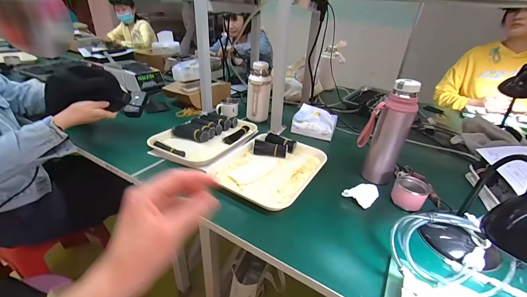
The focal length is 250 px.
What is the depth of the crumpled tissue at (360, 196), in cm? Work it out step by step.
Edge pixels: (344, 189), (370, 206)
True size ≈ 7.5 cm
Apparent size = √((370 − 344)² + (206 − 189)²) = 31 px
Depth = focal length × true size / apparent size = 250 × 7.5 / 31 = 60.5 cm
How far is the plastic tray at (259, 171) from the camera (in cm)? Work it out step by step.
Edge pixels: (207, 171), (326, 155)
True size ≈ 32.5 cm
Apparent size = √((326 − 207)² + (171 − 155)²) = 120 px
Depth = focal length × true size / apparent size = 250 × 32.5 / 120 = 67.7 cm
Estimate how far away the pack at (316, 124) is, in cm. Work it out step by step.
Edge pixels: (293, 116), (335, 127)
True size ≈ 15.0 cm
Apparent size = √((335 − 293)² + (127 − 116)²) = 43 px
Depth = focal length × true size / apparent size = 250 × 15.0 / 43 = 87.2 cm
